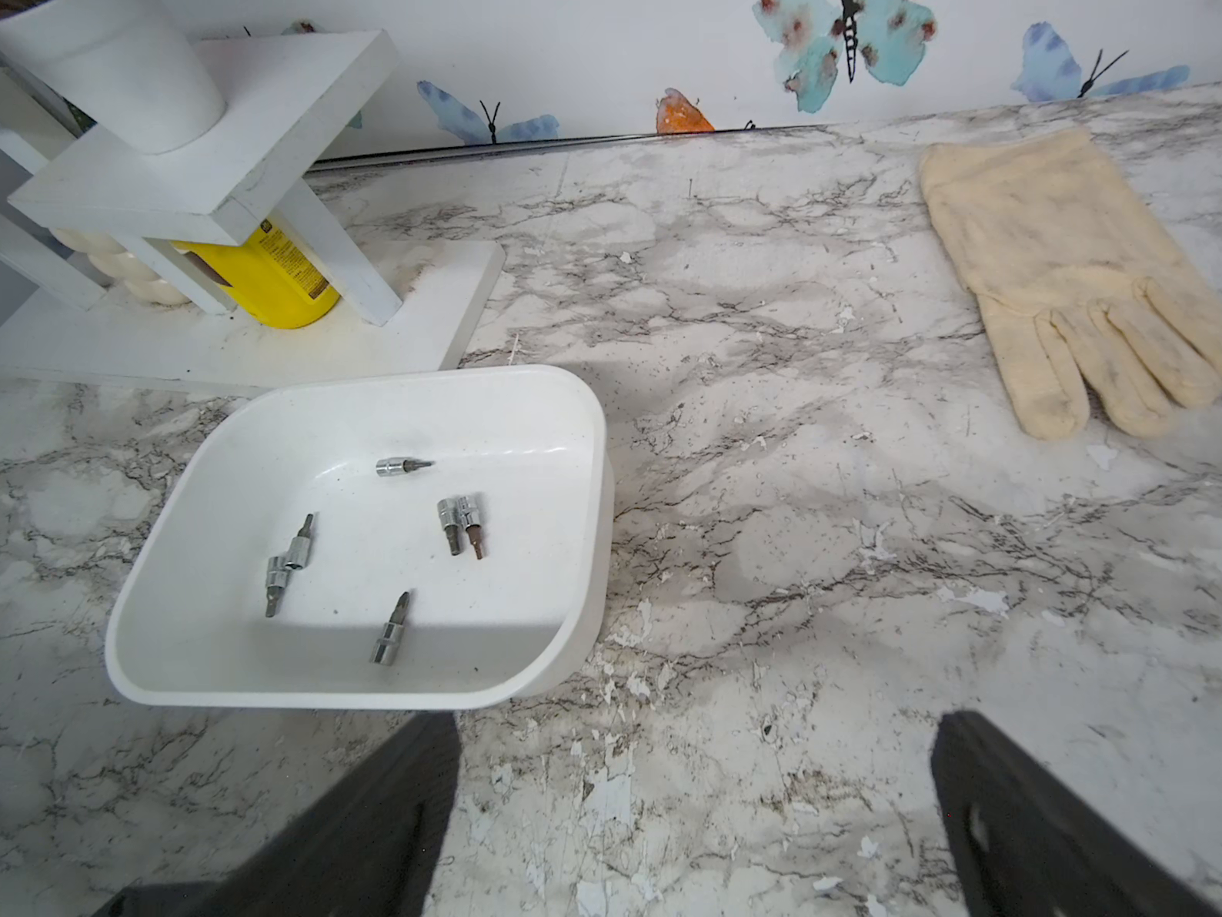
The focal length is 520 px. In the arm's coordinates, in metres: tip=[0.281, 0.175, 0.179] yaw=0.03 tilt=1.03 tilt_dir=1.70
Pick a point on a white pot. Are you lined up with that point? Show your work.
White pot: pixel (101, 45)
Where the gripper would land if it went straight down: (741, 777)
Offset right in the picture ≈ -0.249 m
Offset up in the picture ≈ 0.245 m
Picture right, in the arm's axes = (cos(yaw), sin(yaw)) = (cos(0.03), sin(0.03)) = (1.000, 0.030)
Picture up, in the arm's axes = (-sin(yaw), cos(yaw)) = (-0.030, 1.000)
Move = offset right * picture right + offset up * picture up = -0.249 * (1.000, 0.030) + 0.245 * (-0.030, 1.000) = (-0.256, 0.238) m
Target = tip + move = (0.281, 0.175) + (-0.256, 0.238) = (0.025, 0.413) m
Length of the move = sqrt((-0.256)^2 + 0.238^2) = 0.350 m
Lined up (within 0.02 m)? 0.350 >= 0.02, so no
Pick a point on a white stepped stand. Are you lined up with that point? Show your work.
White stepped stand: pixel (198, 193)
Where the gripper would land if it went straight down: (741, 777)
Offset right in the picture ≈ -0.228 m
Offset up in the picture ≈ 0.209 m
Picture right, in the arm's axes = (cos(yaw), sin(yaw)) = (cos(0.03), sin(0.03)) = (1.000, 0.030)
Picture up, in the arm's axes = (-sin(yaw), cos(yaw)) = (-0.030, 1.000)
Move = offset right * picture right + offset up * picture up = -0.228 * (1.000, 0.030) + 0.209 * (-0.030, 1.000) = (-0.234, 0.202) m
Target = tip + move = (0.281, 0.175) + (-0.234, 0.202) = (0.047, 0.377) m
Length of the move = sqrt((-0.234)^2 + 0.202^2) = 0.309 m
Lined up (within 0.02 m)? 0.309 >= 0.02, so no
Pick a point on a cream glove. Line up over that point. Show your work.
Cream glove: pixel (1096, 302)
Where the gripper would land if it went straight down: (741, 777)
Offset right in the picture ≈ 0.229 m
Offset up in the picture ≈ 0.234 m
Picture right, in the arm's axes = (cos(yaw), sin(yaw)) = (cos(0.03), sin(0.03)) = (1.000, 0.030)
Picture up, in the arm's axes = (-sin(yaw), cos(yaw)) = (-0.030, 1.000)
Move = offset right * picture right + offset up * picture up = 0.229 * (1.000, 0.030) + 0.234 * (-0.030, 1.000) = (0.222, 0.241) m
Target = tip + move = (0.281, 0.175) + (0.222, 0.241) = (0.503, 0.416) m
Length of the move = sqrt(0.222^2 + 0.241^2) = 0.328 m
Lined up before moving (within 0.02 m)? 0.328 >= 0.02, so no
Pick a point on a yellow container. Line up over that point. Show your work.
Yellow container: pixel (265, 273)
Where the gripper would land if it went straight down: (741, 777)
Offset right in the picture ≈ -0.309 m
Offset up in the picture ≈ 0.274 m
Picture right, in the arm's axes = (cos(yaw), sin(yaw)) = (cos(0.03), sin(0.03)) = (1.000, 0.030)
Picture up, in the arm's axes = (-sin(yaw), cos(yaw)) = (-0.030, 1.000)
Move = offset right * picture right + offset up * picture up = -0.309 * (1.000, 0.030) + 0.274 * (-0.030, 1.000) = (-0.317, 0.265) m
Target = tip + move = (0.281, 0.175) + (-0.317, 0.265) = (-0.036, 0.440) m
Length of the move = sqrt((-0.317)^2 + 0.265^2) = 0.413 m
Lined up before moving (within 0.02 m)? 0.413 >= 0.02, so no
